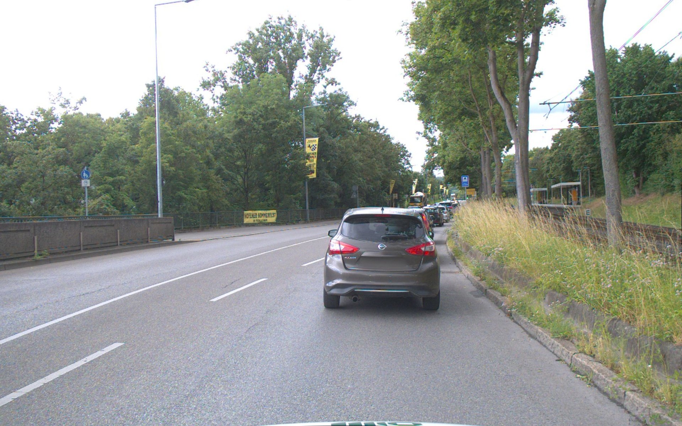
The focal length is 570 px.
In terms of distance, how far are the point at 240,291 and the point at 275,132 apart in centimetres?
3958

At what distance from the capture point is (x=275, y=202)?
55956mm

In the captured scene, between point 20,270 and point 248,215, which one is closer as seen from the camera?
point 20,270

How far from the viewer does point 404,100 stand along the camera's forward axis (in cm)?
2891

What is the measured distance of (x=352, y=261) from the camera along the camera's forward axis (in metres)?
8.14

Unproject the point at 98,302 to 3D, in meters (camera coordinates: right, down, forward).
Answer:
(-3.89, 1.40, 9.02)

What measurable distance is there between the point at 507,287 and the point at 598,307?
3035 mm

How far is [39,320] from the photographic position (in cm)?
764

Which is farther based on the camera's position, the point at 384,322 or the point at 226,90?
the point at 226,90

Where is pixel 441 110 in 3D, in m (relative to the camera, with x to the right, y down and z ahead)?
(4.98, -4.97, 30.12)

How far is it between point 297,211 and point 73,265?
35.7 metres

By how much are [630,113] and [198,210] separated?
3425 centimetres

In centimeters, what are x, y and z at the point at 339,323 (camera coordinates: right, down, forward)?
(-10, 147, 773)

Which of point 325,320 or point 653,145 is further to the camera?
point 653,145

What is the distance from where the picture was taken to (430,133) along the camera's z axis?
1658 inches

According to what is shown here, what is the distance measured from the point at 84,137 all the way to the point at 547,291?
111 ft

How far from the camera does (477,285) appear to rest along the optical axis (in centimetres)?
1165

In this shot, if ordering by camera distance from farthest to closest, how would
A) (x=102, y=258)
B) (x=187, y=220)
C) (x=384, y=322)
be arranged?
(x=187, y=220), (x=102, y=258), (x=384, y=322)

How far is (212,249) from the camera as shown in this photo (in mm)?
21133

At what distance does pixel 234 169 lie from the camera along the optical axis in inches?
1884

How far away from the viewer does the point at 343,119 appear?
7143 centimetres

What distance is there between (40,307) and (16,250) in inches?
269

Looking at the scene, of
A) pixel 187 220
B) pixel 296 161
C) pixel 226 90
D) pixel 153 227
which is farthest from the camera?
pixel 226 90
